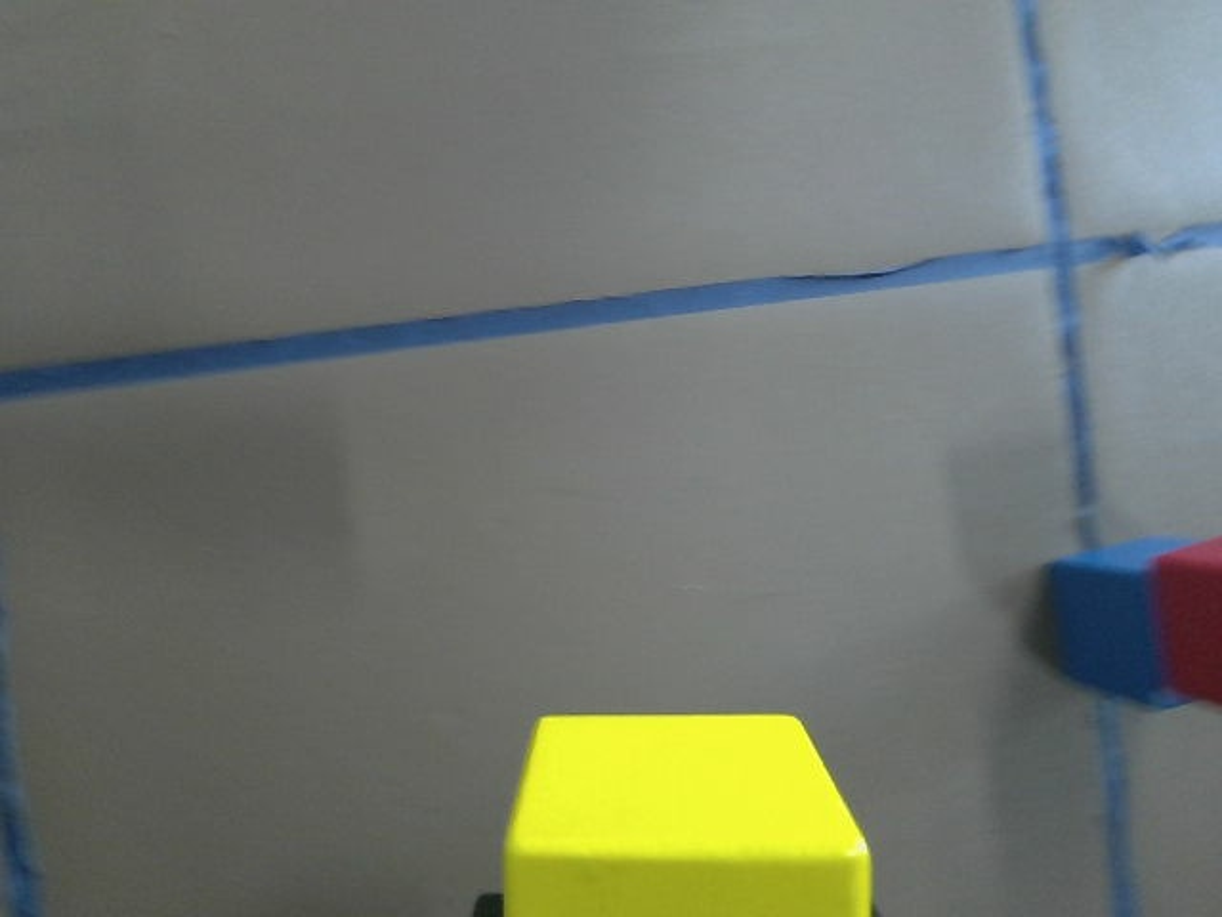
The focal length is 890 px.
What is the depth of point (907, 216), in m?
0.347
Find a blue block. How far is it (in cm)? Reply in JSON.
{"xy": [1100, 587], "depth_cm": 33.1}
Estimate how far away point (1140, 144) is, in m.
0.367
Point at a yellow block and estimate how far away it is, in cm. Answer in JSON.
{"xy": [646, 816], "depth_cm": 12.2}
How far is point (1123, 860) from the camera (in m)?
0.362
